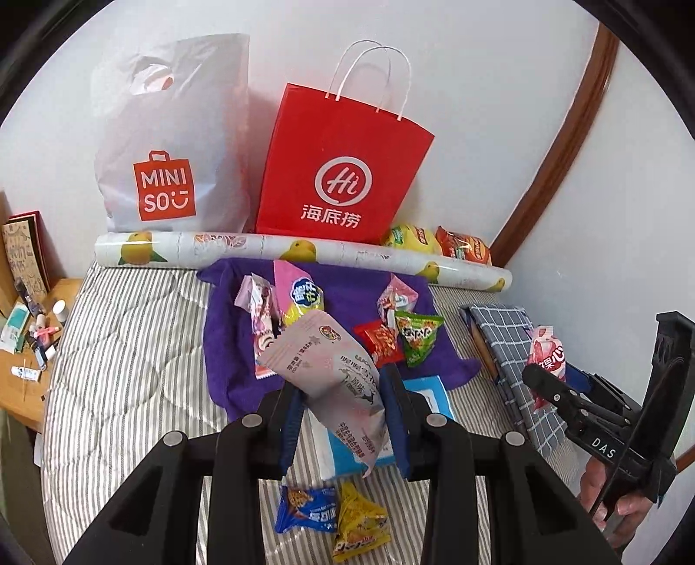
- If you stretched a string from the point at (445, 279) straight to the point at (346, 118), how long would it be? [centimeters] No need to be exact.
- 36 centimeters.
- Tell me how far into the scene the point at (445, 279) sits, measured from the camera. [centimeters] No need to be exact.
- 51 centimeters.
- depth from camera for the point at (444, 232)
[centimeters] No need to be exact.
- 61 centimeters.
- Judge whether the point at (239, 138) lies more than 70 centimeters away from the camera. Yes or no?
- No.
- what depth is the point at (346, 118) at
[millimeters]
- 286 millimeters.
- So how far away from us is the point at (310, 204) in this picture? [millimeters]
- 385 millimeters.
